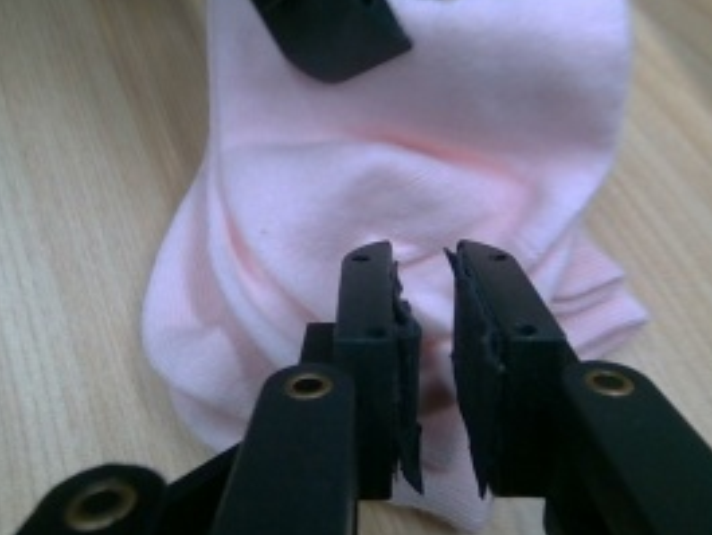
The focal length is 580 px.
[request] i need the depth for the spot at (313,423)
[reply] approx. 5.9 cm
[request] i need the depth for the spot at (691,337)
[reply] approx. 13.5 cm
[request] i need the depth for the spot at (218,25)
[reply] approx. 10.4 cm
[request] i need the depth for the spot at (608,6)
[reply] approx. 8.5 cm
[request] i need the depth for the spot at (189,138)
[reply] approx. 14.0 cm
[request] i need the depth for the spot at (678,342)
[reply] approx. 13.4 cm
